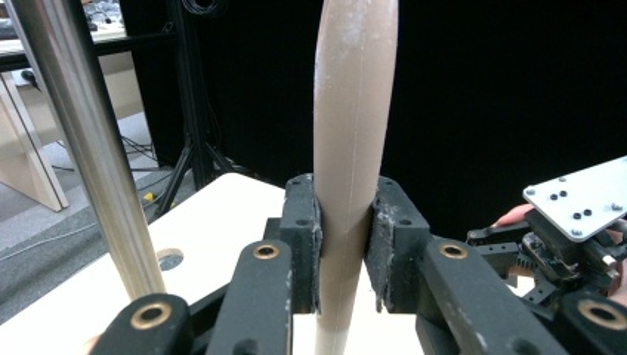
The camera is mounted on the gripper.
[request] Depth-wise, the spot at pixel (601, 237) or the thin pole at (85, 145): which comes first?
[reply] thin pole at (85, 145)
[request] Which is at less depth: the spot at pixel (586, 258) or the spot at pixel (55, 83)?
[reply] spot at pixel (55, 83)
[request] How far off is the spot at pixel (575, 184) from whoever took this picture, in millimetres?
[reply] 235
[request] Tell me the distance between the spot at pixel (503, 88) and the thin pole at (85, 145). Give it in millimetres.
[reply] 1069
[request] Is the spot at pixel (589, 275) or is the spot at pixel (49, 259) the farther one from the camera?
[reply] spot at pixel (49, 259)
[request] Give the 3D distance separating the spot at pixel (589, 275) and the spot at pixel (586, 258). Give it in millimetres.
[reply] 18
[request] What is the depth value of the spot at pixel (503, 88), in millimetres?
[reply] 933
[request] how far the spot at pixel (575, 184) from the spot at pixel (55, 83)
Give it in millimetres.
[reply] 308
